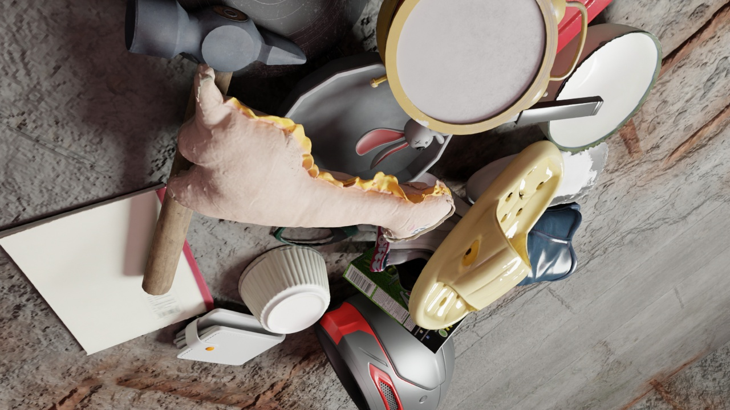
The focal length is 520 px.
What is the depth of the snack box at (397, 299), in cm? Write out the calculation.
Edge pixels: (353, 259), (449, 338)
Actual span across the line of sight ≈ 15.8 cm
Span in the image = √((449 − 353)² + (338 − 259)²) = 124 px
Depth = focal length × actual span ÷ span in the image = 520 × 15.8 ÷ 124 = 66.3 cm
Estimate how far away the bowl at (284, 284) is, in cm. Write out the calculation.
Edge pixels: (238, 289), (329, 289)
Actual span across the line of sight ≈ 11.4 cm
Span in the image = 329 − 238 = 91 px
Depth = focal length × actual span ÷ span in the image = 520 × 11.4 ÷ 91 = 65.1 cm
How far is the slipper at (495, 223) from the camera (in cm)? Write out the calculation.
Edge pixels: (559, 150), (415, 324)
Actual span across the line of sight ≈ 25.4 cm
Span in the image = √((559 − 415)² + (324 − 150)²) = 226 px
Depth = focal length × actual span ÷ span in the image = 520 × 25.4 ÷ 226 = 58.4 cm
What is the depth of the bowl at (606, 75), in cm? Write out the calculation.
Edge pixels: (546, 137), (650, 32)
Actual span across the line of sight ≈ 17.2 cm
Span in the image = √((650 − 546)² + (137 − 32)²) = 148 px
Depth = focal length × actual span ÷ span in the image = 520 × 17.2 ÷ 148 = 60.4 cm
